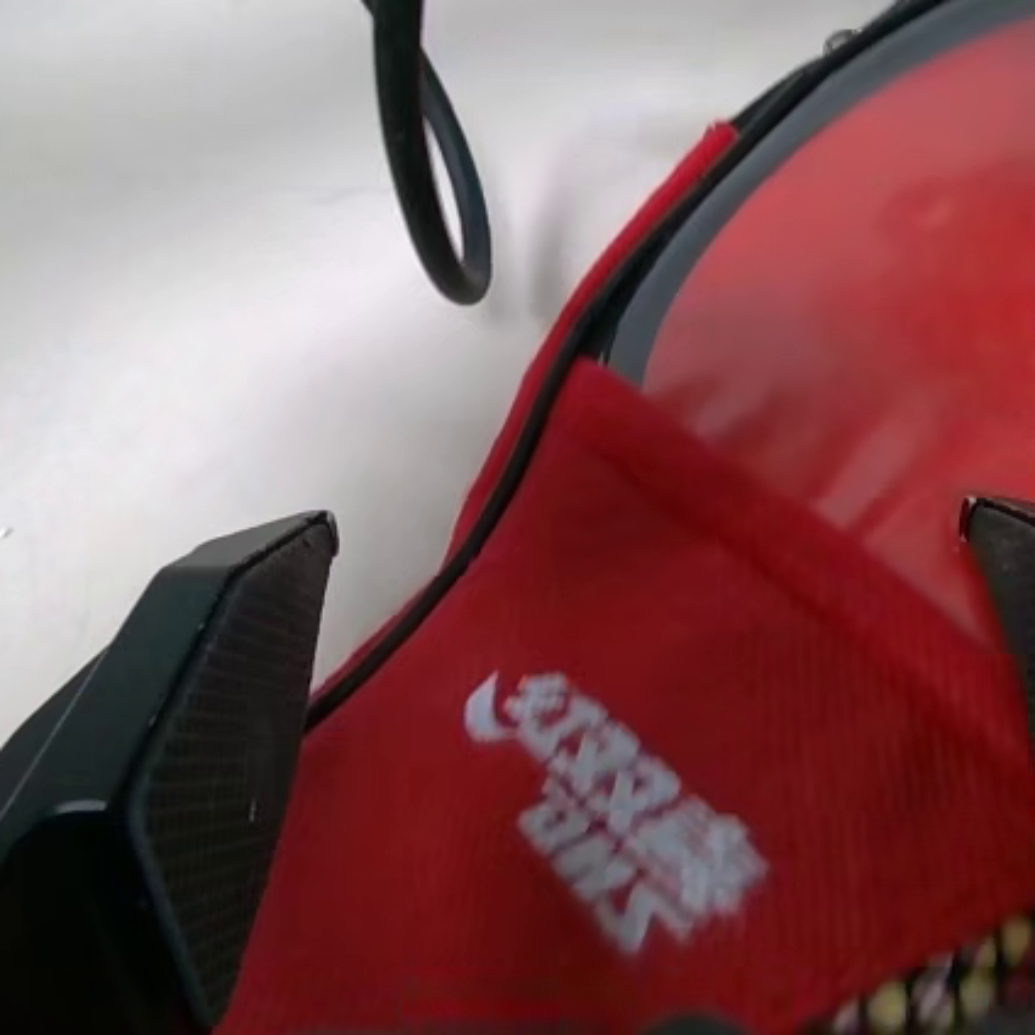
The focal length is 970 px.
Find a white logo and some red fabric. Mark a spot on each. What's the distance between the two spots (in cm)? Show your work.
White logo: at (638, 848), depth ≈ 9.7 cm
Red fabric: at (816, 704), depth ≈ 10.1 cm
Gap in the image plane ≈ 2.3 cm
Depth gap = 10.1 - 9.7 = 0.4 cm
Distance = √(gap in the image plane² + depth gap²) = √(2.3² + 0.4²) = 2.3 cm
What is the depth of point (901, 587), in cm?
10.4
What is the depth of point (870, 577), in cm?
10.5
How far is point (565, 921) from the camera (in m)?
0.10
